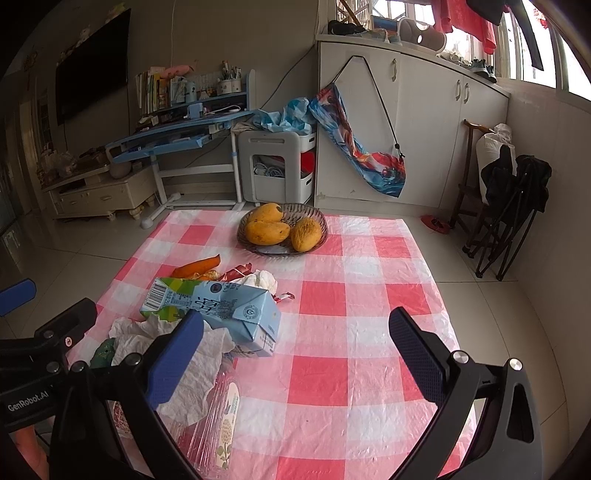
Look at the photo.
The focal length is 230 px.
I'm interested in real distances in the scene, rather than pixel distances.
<question>Between point (226, 107) and point (296, 282), how far is it?</question>
<answer>Around 120.3 cm.</answer>
<question>I need to know: is point (109, 205) nearer the camera than point (273, 304) is? Reply YES or NO.</question>
<answer>NO</answer>
<question>In this picture, how far from the camera is point (148, 119)?</question>
<answer>Close to 99.3 cm.</answer>
<question>What depth would a depth sensor at the camera report for point (296, 282)?</question>
<answer>29.7 cm from the camera.</answer>
<question>What's the distance to point (226, 107) from the camera position?</question>
<answer>106.5 cm, roughly.</answer>
<question>Give me the range from the camera to point (417, 183).</question>
<answer>Roughly 113.1 cm from the viewpoint.</answer>
<question>Depth reading at point (299, 397)?</question>
<answer>About 17.7 cm from the camera.</answer>
